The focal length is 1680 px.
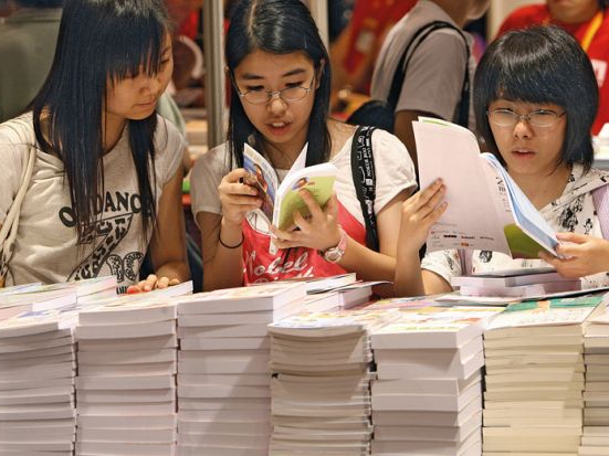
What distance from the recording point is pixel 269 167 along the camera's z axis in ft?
14.2

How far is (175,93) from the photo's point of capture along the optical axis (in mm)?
8055

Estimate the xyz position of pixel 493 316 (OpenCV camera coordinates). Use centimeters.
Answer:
(40, 19, 356)

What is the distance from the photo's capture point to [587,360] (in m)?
3.32

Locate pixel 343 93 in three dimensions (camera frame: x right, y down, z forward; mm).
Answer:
(196, -683, 8491)

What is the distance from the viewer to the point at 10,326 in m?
3.81

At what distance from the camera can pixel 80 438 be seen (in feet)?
12.4

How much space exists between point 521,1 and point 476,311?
6026mm

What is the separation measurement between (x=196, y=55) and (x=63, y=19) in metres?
3.16

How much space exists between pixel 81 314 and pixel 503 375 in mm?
974

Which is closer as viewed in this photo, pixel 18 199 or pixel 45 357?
pixel 45 357

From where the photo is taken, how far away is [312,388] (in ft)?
11.3

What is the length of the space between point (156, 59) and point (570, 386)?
71.9 inches

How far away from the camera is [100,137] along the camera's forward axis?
4.80 m

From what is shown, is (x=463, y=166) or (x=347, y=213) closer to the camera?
(x=463, y=166)

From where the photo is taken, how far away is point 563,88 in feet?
13.9

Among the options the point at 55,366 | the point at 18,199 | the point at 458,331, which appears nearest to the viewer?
the point at 458,331

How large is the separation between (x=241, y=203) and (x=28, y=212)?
0.67m

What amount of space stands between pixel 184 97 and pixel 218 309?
4.54 metres

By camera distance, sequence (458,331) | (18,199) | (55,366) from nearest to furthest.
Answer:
1. (458,331)
2. (55,366)
3. (18,199)

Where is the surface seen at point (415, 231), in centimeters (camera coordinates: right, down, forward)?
(28, 1, 418)

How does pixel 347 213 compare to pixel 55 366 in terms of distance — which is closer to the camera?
pixel 55 366

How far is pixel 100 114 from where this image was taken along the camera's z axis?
4.77m
